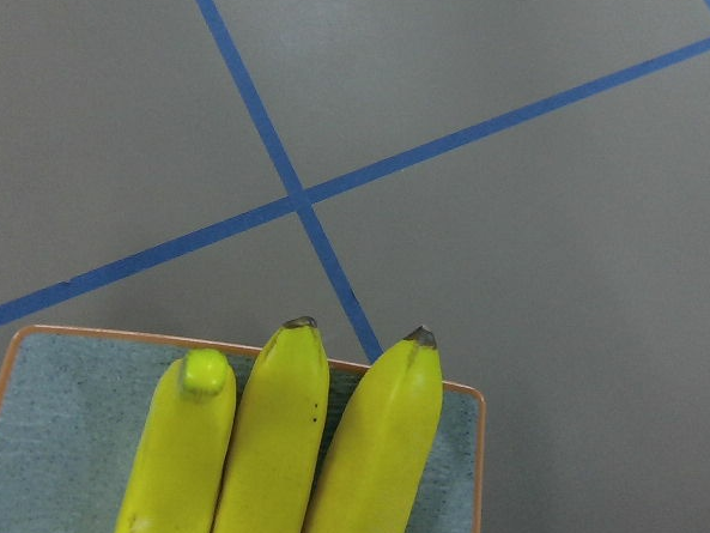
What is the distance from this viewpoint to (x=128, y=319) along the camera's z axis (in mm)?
294

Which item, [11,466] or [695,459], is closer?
[11,466]

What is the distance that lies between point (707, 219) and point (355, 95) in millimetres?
273

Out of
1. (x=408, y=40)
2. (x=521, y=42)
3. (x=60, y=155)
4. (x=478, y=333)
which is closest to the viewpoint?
(x=60, y=155)

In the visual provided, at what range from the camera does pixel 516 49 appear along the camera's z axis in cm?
39.9

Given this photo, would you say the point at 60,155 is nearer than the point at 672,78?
Yes

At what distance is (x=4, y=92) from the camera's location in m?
0.305

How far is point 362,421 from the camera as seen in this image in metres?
0.220

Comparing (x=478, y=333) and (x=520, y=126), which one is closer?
(x=478, y=333)

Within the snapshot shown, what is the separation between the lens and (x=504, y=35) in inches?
15.74

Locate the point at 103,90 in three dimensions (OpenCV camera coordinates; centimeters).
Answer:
(-14.5, -10.1, 31.9)

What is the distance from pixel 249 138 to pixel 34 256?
134 mm

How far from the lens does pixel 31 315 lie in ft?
0.928

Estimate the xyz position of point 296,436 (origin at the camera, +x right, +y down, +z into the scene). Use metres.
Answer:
(-0.022, 0.064, 0.210)

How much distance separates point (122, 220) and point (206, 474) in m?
0.163

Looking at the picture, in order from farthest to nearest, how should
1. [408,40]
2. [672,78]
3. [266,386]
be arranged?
1. [672,78]
2. [408,40]
3. [266,386]

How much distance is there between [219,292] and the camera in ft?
1.011

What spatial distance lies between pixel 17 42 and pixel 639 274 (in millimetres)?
414

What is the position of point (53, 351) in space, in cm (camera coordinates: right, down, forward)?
(-12.2, 3.4, 22.4)

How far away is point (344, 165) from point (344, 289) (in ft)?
0.256

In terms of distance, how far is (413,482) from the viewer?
0.218 meters

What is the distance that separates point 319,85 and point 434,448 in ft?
0.751

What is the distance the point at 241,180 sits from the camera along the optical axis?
1.070 feet
